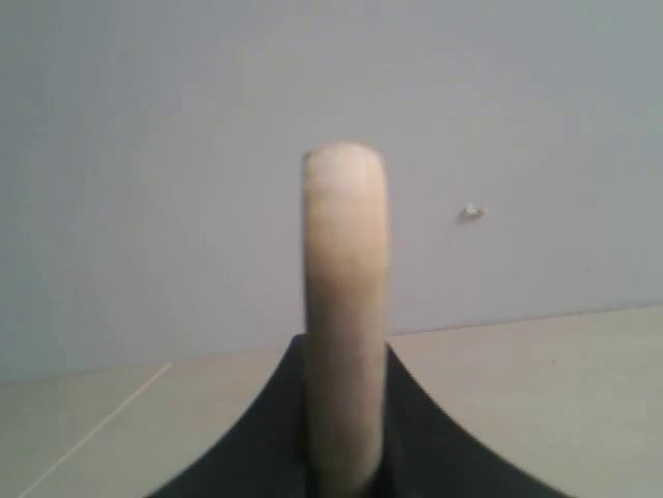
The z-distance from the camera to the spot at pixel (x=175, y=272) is 0.702 m.
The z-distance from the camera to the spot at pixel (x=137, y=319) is 0.775 m.
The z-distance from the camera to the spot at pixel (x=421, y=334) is 0.573 m.
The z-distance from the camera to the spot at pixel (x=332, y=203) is 0.066 m.
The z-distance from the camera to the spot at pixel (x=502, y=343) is 0.496 m.
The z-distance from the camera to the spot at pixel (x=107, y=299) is 0.788 m.
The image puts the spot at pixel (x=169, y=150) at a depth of 0.621 m.
